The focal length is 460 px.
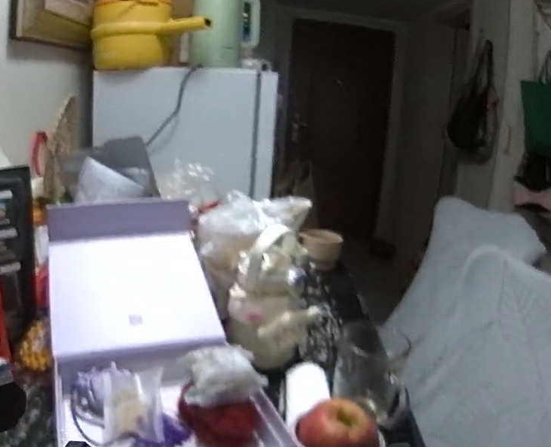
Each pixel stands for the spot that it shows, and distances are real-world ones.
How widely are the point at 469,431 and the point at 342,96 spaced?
3693 mm

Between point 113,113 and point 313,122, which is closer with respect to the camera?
point 113,113

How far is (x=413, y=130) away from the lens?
11.984ft

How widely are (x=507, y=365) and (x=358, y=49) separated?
3.758 metres

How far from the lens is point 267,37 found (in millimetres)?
3816

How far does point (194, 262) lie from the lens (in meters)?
0.681

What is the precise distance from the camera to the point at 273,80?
1.223 meters

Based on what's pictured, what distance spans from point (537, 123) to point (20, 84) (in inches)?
73.41

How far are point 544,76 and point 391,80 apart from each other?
218.9 cm

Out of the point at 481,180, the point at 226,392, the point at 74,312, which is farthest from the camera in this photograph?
the point at 481,180

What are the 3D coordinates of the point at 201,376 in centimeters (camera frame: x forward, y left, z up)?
(45.0, 7.5, -15.5)

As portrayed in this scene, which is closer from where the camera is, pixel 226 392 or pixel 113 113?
pixel 226 392

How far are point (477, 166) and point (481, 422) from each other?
2.010 m

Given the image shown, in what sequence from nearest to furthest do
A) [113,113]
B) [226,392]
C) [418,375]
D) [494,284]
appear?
[226,392]
[494,284]
[418,375]
[113,113]

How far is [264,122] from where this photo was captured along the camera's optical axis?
1.250 metres

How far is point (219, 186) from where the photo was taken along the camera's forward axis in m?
1.288

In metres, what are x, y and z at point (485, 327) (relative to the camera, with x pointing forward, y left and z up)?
(0.618, -0.310, -0.138)

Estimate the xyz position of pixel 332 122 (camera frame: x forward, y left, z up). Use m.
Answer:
(4.004, -0.502, 0.896)

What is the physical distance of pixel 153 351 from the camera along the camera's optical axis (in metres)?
0.545

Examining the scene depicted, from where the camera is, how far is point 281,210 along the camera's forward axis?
740 millimetres

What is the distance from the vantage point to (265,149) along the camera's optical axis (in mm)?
1268

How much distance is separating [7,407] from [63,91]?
1234 millimetres
